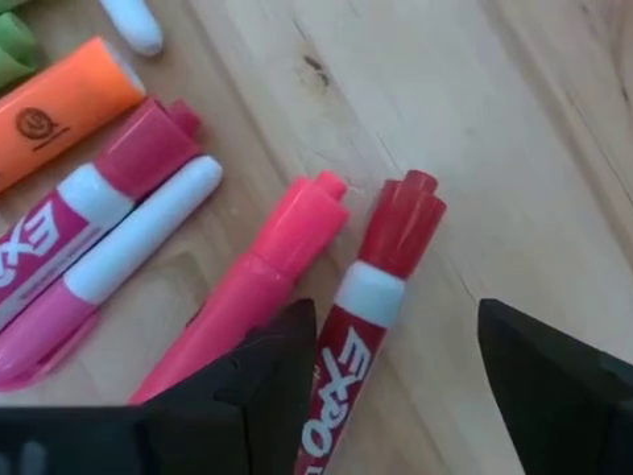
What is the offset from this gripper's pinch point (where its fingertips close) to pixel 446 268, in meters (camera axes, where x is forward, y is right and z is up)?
(0.017, 0.018, 0.010)

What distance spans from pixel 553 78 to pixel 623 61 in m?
0.023

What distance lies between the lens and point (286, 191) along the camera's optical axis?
5.05 inches

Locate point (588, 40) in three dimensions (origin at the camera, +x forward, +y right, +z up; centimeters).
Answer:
(12.3, 8.3, 6.0)

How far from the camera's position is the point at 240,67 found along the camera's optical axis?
0.130m

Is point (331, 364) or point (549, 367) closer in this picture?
point (549, 367)

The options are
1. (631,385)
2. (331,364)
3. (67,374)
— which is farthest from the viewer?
(67,374)

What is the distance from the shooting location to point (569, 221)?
0.122m

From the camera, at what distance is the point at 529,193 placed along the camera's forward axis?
12.3 centimetres

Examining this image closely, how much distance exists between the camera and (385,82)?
12.7cm

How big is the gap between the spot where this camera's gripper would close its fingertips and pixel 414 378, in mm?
30

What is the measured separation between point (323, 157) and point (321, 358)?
5.8cm

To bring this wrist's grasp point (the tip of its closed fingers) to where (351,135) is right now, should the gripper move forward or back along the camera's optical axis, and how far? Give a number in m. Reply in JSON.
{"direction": "forward", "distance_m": 0.020}

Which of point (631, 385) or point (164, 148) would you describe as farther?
point (164, 148)

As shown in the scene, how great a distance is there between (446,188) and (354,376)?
0.060 meters

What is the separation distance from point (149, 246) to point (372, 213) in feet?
0.207

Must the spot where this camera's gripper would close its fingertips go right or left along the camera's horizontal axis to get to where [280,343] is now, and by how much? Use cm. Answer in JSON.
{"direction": "left", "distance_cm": 2.7}

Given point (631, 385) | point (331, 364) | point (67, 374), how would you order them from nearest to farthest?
point (631, 385)
point (331, 364)
point (67, 374)

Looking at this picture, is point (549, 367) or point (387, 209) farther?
point (387, 209)

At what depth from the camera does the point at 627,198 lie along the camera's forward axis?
12.1 cm

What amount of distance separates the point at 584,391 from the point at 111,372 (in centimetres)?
12.4

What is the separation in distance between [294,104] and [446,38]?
0.050m

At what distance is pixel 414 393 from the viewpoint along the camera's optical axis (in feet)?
0.408

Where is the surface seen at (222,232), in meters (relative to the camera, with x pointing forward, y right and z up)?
(0.130, -0.027, 0.001)

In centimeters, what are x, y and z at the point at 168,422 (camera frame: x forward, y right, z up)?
(4.1, -1.4, -1.7)

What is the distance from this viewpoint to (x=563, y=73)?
12.3 centimetres

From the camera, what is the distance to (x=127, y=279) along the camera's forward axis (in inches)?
5.16
